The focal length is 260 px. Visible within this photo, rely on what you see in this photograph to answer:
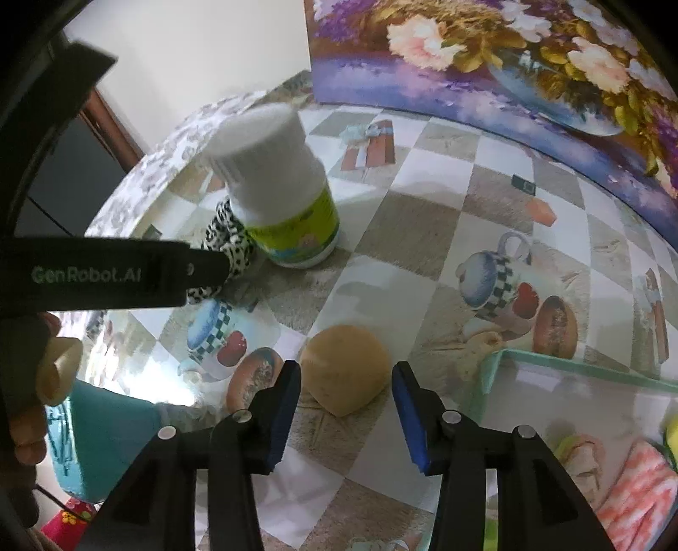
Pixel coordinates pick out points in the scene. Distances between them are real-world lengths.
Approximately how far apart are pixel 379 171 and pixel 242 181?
0.14 meters

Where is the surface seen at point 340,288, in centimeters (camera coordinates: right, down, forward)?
(-0.2, -0.7, 17.1)

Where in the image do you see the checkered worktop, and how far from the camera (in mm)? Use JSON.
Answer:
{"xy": [415, 237], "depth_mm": 176}

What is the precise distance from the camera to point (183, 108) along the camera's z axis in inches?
20.02

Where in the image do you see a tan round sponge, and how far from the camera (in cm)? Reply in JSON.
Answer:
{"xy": [345, 375], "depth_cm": 12.4}

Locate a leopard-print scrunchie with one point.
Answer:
(231, 250)

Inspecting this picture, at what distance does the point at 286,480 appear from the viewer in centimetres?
12.6

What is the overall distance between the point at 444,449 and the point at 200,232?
0.834 feet

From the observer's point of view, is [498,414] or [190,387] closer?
[498,414]

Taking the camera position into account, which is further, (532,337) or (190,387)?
(190,387)

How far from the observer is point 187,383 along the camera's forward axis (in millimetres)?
162

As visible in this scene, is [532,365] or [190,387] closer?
[532,365]

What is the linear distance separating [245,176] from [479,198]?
0.17 meters

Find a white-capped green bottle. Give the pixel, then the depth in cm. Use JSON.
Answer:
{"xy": [280, 191], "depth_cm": 11.5}

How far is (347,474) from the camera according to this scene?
124 mm

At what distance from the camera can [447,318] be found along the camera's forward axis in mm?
150

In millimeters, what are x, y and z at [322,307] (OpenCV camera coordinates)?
(-13, 6, 167)

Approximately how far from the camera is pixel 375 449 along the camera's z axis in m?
0.13

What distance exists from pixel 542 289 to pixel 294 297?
0.17 m

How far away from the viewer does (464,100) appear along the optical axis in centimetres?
20.3

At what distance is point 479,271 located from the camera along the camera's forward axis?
0.16 metres
